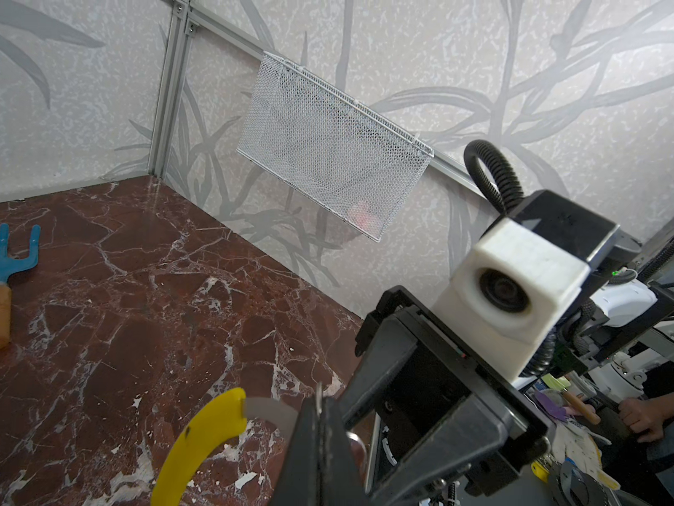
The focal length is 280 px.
How far does the surface at [272, 110] lie from the point of view of this shot? Answer in mm. Format: JSON Answer: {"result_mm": 594}
How far does the surface at [421, 432] lie from the point of view of this shot? Answer in mm. Format: JSON Answer: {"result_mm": 164}
How far does the surface at [526, 40] lie from the point of view of this shot? Answer in mm. Format: JSON Answer: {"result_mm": 498}
How far does the surface at [167, 259] lie from the point of view of this shot? Answer in mm. Format: JSON Answer: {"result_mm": 522}
How far does the surface at [408, 25] lie from the point of view of this shot? Answer in mm. Format: JSON Answer: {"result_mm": 528}
